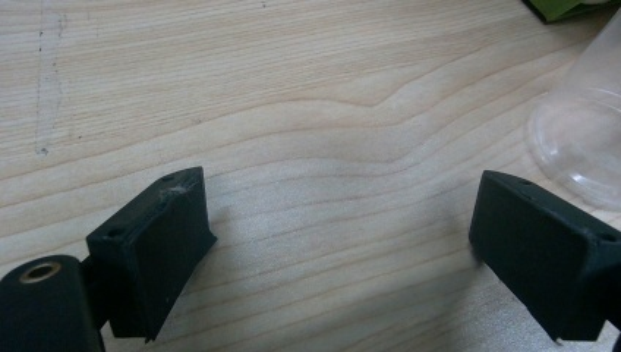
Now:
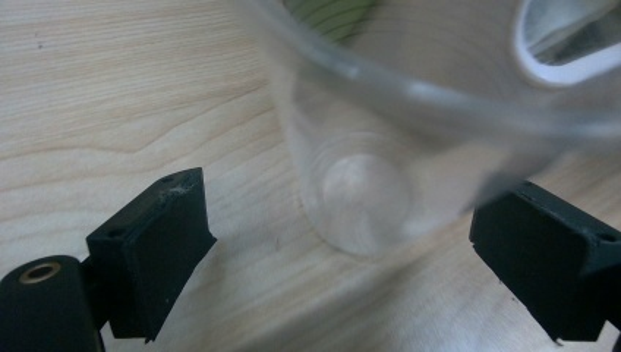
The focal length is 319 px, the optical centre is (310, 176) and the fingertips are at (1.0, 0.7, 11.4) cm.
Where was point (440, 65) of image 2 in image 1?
out of view
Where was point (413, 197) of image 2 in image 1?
out of view
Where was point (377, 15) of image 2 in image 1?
out of view
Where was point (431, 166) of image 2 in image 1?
out of view
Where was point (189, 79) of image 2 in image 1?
[409, 38]
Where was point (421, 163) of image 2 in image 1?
out of view
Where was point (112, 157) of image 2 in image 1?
[352, 110]
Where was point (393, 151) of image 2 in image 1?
out of view
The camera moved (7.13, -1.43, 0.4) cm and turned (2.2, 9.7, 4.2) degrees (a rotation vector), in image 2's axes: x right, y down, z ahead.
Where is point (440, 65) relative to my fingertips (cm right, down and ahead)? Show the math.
In image 1: out of view, so can't triangulate
Depth by eye ≈ 15.3 cm
Right of the camera = (x - centre x) × depth / focal length = (440 - 310) × 15.3 / 319 = 6.2 cm
Down from the camera = (y - centre y) × depth / focal length = (65 - 176) × 15.3 / 319 = -5.3 cm
Offset = (right, down, depth) - fingertips = (6.2, -5.3, 15.3) - (1.0, 0.7, 11.4) = (5.2, -6.0, 3.9) cm
Would closing now pinch that exact spot? no
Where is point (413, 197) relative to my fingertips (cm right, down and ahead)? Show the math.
In image 1: out of view, so can't triangulate
Depth by eye ≈ 11.1 cm
Right of the camera = (x - centre x) × depth / focal length = (413 - 310) × 11.1 / 319 = 3.6 cm
Down from the camera = (y - centre y) × depth / focal length = (197 - 176) × 11.1 / 319 = 0.7 cm
Offset = (right, down, depth) - fingertips = (3.6, 0.7, 11.1) - (1.0, 0.7, 11.4) = (2.6, 0.0, -0.3) cm
Would closing now pinch that exact spot? maybe
